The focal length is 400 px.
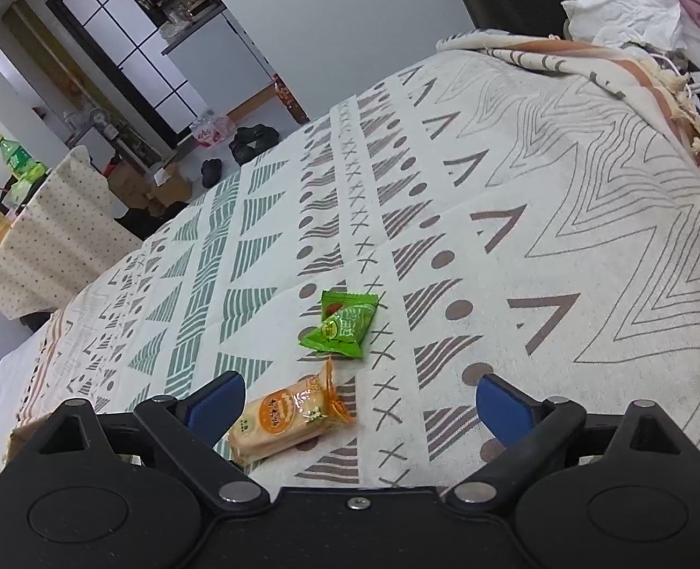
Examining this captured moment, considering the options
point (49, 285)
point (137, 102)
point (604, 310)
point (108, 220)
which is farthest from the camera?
point (137, 102)

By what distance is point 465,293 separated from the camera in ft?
0.820

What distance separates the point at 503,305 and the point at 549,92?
0.603ft

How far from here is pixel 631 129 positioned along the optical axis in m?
0.203

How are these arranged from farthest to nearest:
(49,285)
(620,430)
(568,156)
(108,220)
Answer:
(108,220) → (49,285) → (568,156) → (620,430)

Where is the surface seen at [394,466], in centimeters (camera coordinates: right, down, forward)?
(2.5, 10.2, 20.8)

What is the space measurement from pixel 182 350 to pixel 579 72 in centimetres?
46.5

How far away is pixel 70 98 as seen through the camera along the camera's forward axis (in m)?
2.512

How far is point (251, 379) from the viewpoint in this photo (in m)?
0.319

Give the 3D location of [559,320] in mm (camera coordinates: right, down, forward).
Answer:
(116, 20, 201)

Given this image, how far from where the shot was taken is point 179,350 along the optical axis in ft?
1.341

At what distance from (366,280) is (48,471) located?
0.911ft

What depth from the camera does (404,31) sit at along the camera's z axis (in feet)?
4.159

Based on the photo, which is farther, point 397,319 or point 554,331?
point 397,319

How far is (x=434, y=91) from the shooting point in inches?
16.55

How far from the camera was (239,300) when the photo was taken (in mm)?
396

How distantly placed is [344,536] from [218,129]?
2.739 metres

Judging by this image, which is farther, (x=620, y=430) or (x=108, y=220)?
(x=108, y=220)

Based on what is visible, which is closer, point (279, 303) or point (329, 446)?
point (329, 446)

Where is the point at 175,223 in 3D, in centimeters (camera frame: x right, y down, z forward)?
(-31.6, -11.0, 67.2)

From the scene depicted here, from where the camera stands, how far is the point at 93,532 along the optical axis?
0.040 meters

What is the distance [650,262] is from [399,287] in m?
0.174

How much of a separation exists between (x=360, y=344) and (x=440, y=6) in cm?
144.0
